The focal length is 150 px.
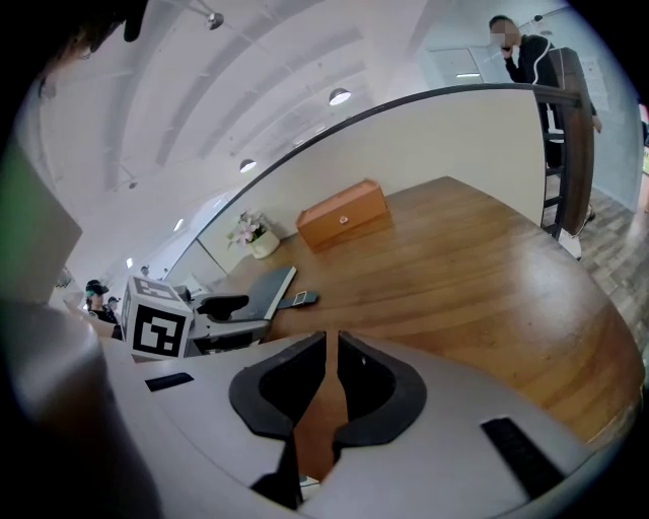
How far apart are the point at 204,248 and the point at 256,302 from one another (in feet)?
2.821

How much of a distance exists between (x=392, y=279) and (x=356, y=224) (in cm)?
22.7

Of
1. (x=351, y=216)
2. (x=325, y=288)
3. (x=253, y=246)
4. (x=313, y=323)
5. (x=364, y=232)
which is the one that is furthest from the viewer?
(x=253, y=246)

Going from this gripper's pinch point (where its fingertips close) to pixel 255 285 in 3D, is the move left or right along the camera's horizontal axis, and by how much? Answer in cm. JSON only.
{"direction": "left", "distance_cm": 19.9}

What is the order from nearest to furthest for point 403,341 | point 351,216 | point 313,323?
point 403,341 < point 313,323 < point 351,216

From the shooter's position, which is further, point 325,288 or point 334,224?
point 334,224

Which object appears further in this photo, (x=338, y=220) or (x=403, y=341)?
(x=338, y=220)

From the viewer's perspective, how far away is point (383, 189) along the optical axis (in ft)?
1.523

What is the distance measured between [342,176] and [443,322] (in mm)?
481

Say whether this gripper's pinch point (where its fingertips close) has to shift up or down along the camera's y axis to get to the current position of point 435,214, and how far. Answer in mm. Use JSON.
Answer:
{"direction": "up", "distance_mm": 135}

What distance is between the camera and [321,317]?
20.6 cm

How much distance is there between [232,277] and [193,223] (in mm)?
4459

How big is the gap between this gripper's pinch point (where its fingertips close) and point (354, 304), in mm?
100

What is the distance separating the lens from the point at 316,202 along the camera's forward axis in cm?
53.7

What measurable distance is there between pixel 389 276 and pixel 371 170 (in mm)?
380

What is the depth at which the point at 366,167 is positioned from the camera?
1.440 ft

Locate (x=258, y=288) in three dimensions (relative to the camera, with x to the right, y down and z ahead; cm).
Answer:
(-18.4, 8.1, 35.1)

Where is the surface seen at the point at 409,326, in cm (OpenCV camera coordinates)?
(7.9, 7.4, 14.0)

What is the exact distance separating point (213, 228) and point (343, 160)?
2.464 ft

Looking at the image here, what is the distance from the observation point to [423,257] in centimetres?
20.1

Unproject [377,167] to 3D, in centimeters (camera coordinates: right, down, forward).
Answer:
(14.0, -27.5, 43.1)

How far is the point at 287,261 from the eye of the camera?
43.2cm

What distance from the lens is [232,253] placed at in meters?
0.791

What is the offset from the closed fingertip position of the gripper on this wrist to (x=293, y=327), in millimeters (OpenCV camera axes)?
(-52, 56, 108)

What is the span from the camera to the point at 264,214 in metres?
0.605

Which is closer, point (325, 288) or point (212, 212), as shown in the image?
point (325, 288)

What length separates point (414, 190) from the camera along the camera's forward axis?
40.9cm
